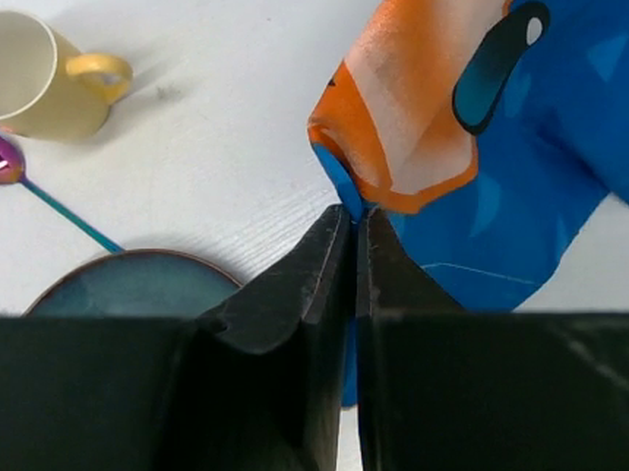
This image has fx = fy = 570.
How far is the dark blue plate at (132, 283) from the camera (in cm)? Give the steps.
Physical span ~ 13.4 cm
Edge pixels: (56, 283), (237, 283)
Span in pixels = 237 - 56 = 181 px
Distance from the camera = focal length * physical span / span in pixels = 570 * 13.4 / 181 = 42.2 cm
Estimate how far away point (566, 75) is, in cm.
43.4
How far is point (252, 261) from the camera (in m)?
0.45
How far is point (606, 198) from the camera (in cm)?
45.6
